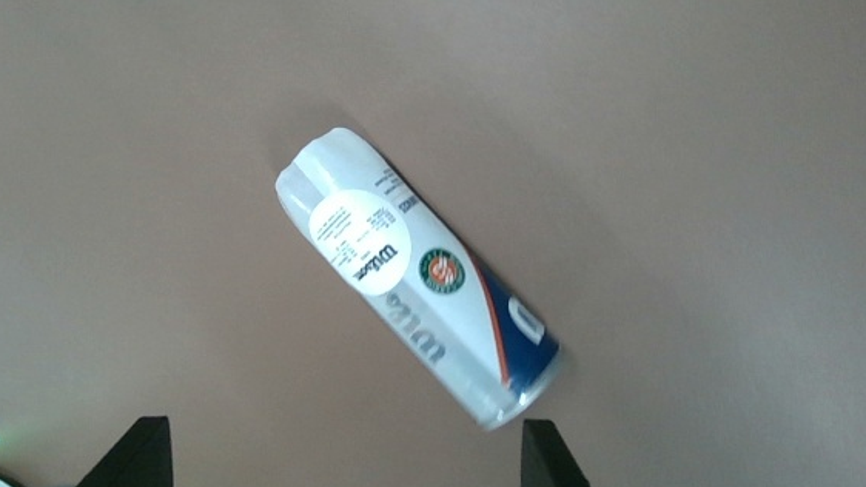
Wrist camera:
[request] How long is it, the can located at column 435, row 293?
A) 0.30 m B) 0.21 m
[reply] B
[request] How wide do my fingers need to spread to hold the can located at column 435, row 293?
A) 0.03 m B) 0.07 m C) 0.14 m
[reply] B
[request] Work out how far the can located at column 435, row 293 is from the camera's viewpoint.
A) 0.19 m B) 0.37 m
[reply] B
